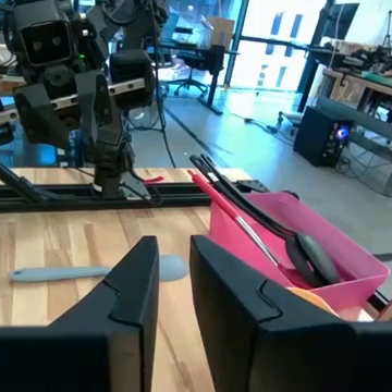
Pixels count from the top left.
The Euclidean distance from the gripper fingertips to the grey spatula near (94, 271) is 17.6 inches.
